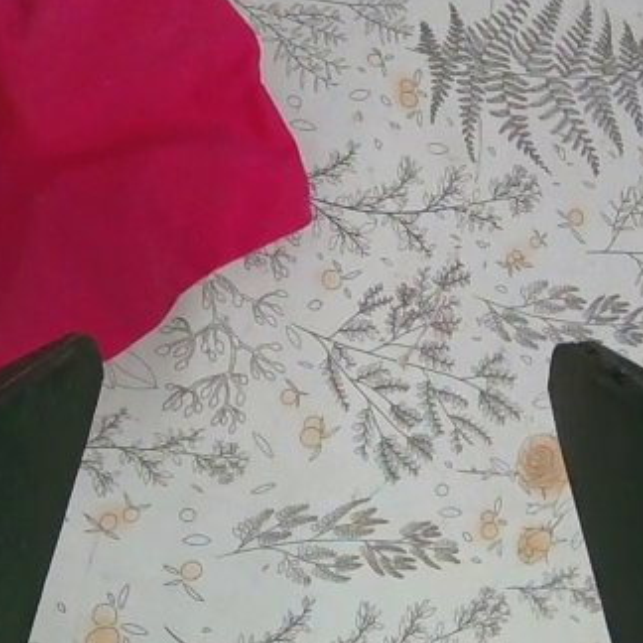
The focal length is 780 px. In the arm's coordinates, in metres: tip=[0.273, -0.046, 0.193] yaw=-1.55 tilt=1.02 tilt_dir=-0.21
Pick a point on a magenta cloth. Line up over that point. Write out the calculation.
Magenta cloth: at (50, 137)
Where the gripper would land: (175, 342)
Gap right in the image ≈ -0.052 m
Gap up in the image ≈ 0.072 m
Image right, in the arm's axes = (cos(yaw), sin(yaw)) = (cos(-1.55), sin(-1.55)) = (0.021, -1.000)
Image up, in the arm's axes = (-sin(yaw), cos(yaw)) = (1.000, 0.021)
Move = gap right * image right + gap up * image up = -0.052 * (0.021, -1.000) + 0.072 * (1.000, 0.021) = (0.071, 0.054) m
New position = tip + move = (0.273, -0.046) + (0.071, 0.054) = (0.344, 0.008) m
Length of the move = sqrt(0.071^2 + 0.054^2) = 0.089 m
Lined up before the move (within 0.02 m)? 0.089 >= 0.02, so no
